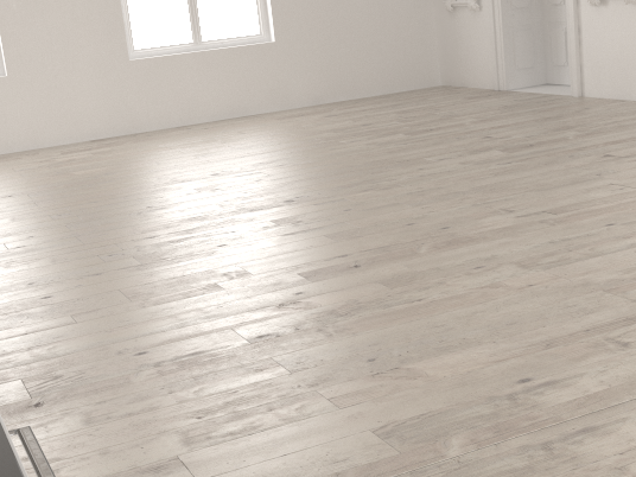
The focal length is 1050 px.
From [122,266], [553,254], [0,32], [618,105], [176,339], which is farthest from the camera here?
[0,32]

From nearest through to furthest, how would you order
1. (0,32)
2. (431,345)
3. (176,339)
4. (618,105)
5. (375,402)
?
(375,402), (431,345), (176,339), (618,105), (0,32)

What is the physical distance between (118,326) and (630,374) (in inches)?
92.3

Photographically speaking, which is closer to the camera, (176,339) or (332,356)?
(332,356)

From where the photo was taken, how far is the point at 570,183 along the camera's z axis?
6829mm

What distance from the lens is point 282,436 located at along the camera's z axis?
346 cm

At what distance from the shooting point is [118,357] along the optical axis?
4.42 metres

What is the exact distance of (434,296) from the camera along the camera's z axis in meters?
4.77

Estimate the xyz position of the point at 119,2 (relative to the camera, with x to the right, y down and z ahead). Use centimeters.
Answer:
(-221, -262, 1172)

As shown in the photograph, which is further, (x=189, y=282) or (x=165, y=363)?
(x=189, y=282)

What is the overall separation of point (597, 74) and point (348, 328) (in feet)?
23.4

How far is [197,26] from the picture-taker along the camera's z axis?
483 inches

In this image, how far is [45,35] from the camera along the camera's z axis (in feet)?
37.6

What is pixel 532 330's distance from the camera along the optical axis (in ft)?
13.7

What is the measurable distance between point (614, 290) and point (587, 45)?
674 centimetres

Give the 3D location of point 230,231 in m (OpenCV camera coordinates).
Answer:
(-0.54, -0.04, 6.52)

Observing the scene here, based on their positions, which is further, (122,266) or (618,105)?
(618,105)

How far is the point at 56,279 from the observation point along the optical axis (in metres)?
5.83

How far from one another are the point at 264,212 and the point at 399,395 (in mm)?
3423

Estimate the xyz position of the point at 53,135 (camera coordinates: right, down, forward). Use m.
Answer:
(-2.92, -1.14, 11.67)

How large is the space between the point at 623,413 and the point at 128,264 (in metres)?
3.39

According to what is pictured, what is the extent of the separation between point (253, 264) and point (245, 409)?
2.03 meters

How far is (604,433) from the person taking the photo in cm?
321
